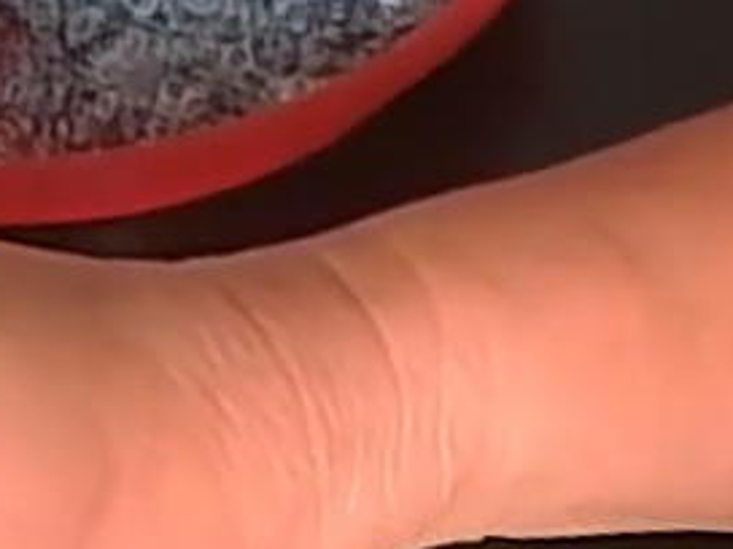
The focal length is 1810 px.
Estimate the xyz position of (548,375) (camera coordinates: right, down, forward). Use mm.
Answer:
(24, 14, 250)

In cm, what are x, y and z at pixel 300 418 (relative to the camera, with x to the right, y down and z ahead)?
(-0.8, 1.8, 22.6)

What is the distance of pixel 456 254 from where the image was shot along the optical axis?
0.251 meters

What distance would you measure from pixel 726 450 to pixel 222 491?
0.089 m

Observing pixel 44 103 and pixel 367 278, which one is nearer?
pixel 367 278

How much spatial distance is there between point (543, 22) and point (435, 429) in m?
0.242

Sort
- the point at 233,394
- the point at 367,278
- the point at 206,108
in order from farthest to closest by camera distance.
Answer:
the point at 206,108
the point at 367,278
the point at 233,394

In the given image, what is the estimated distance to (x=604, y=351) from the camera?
0.255 m

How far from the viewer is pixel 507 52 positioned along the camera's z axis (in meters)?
0.464

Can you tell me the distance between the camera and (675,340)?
264 millimetres

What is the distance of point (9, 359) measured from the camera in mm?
200

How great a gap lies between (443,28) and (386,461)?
186mm

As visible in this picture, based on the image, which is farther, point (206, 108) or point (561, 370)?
point (206, 108)

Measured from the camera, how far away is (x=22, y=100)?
0.414m

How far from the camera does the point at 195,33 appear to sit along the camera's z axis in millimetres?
408

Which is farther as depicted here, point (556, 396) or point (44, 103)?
point (44, 103)

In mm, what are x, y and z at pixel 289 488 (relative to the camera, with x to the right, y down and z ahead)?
(-10, 26, 224)

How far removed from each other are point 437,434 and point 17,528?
6.4cm

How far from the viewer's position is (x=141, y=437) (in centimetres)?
20.8

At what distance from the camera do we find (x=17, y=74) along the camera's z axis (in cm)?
42.1

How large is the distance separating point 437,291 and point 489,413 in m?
0.017

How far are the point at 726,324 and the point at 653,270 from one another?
17mm

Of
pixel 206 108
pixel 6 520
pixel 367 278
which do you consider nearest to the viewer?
pixel 6 520
